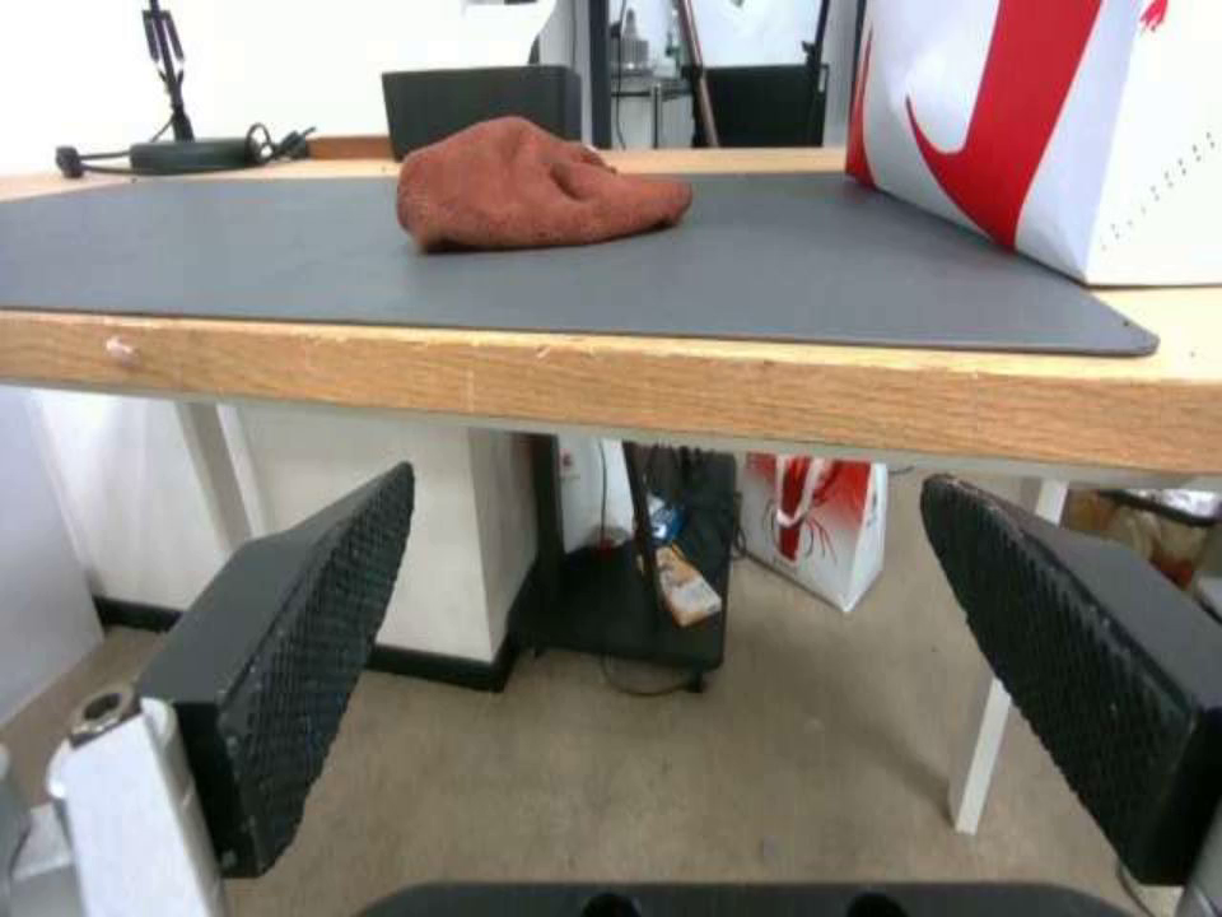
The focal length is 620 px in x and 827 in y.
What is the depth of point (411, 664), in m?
1.176
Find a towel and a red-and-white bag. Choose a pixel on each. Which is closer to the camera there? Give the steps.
Towel: pixel (530, 190), depth ≈ 32.9 cm
Red-and-white bag: pixel (815, 521), depth ≈ 130.1 cm
Compare the depths: 32.9 < 130.1
Answer: towel
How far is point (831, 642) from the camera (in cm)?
120.8
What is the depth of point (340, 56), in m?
0.845
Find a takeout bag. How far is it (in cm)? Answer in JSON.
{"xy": [1057, 129], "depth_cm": 24.1}
